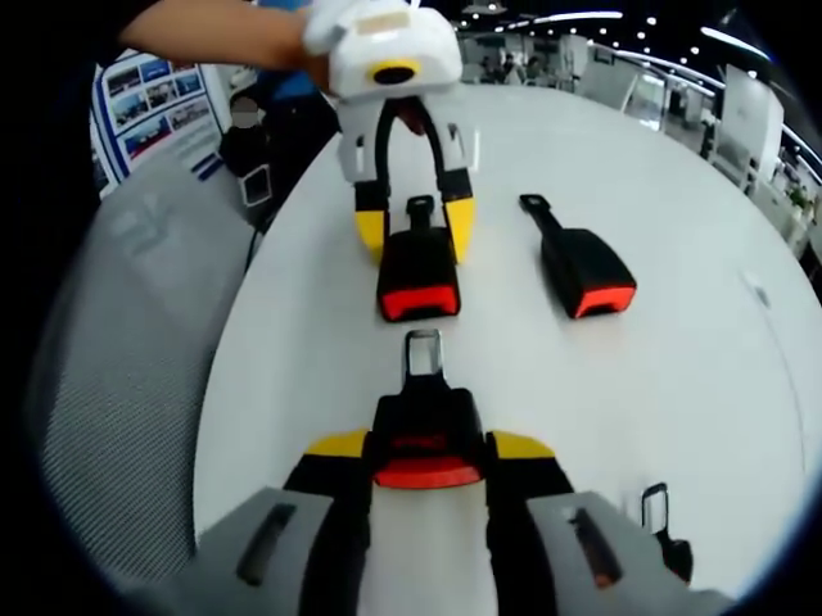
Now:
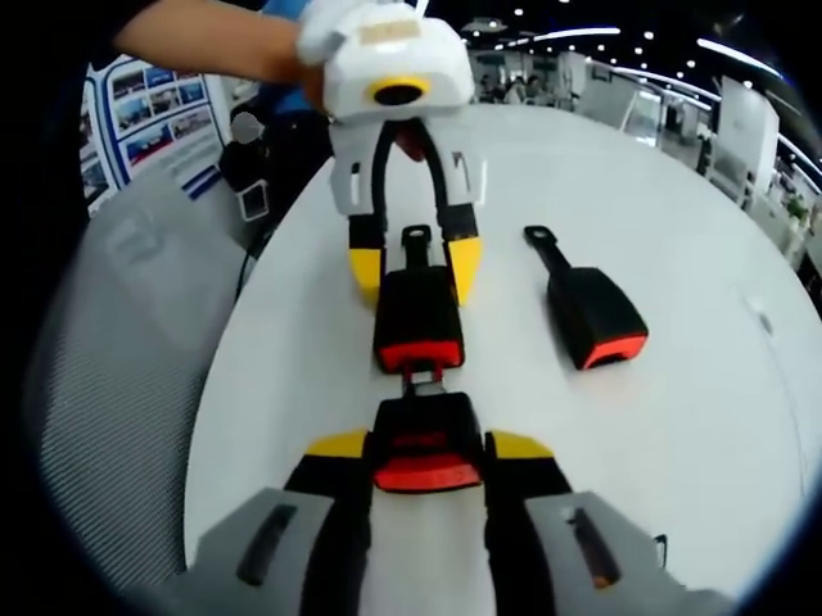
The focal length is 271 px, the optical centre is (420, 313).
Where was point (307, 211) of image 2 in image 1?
[312, 188]
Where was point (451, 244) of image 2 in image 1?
[448, 204]
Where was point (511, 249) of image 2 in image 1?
[508, 215]
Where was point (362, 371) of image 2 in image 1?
[367, 322]
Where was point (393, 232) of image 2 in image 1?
[397, 200]
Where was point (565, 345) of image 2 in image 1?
[558, 297]
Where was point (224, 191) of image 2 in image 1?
[226, 177]
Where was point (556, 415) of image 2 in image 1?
[551, 360]
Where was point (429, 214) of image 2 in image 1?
[431, 183]
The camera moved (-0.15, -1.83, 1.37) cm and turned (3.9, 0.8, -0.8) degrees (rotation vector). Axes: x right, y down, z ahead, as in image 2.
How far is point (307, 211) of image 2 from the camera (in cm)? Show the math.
In image 1: (312, 188)
Lens distortion: too large to triangulate
Depth ≈ 34.8 cm
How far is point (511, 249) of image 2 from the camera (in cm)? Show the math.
In image 1: (508, 215)
Lens distortion: too large to triangulate
Depth ≈ 22.7 cm
